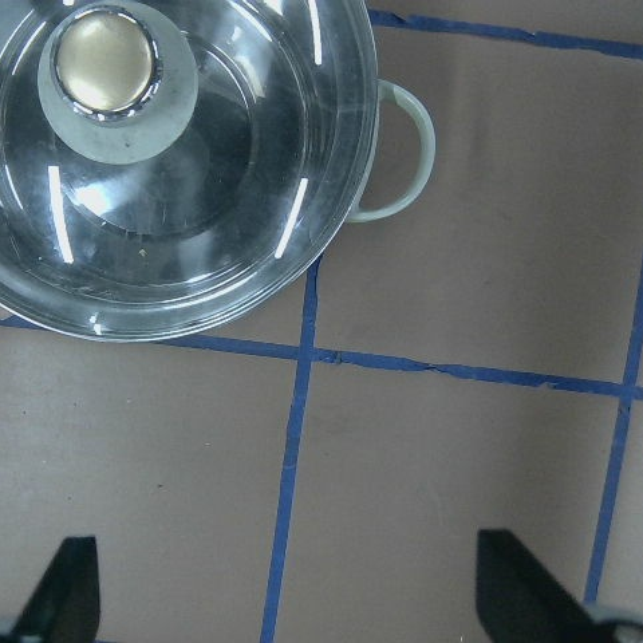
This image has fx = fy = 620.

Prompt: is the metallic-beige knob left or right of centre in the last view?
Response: left

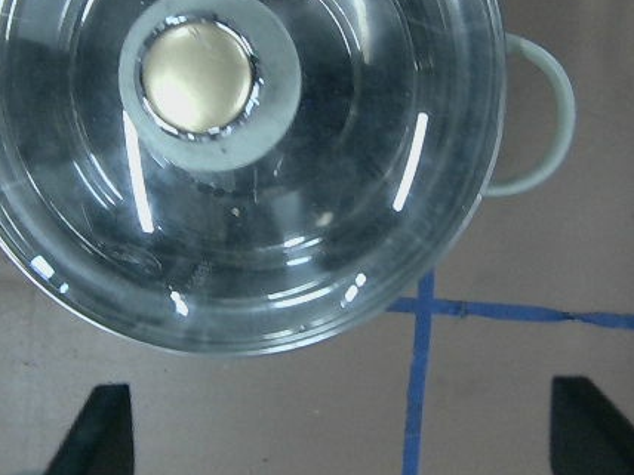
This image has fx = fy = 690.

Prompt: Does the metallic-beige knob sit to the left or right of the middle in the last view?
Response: left

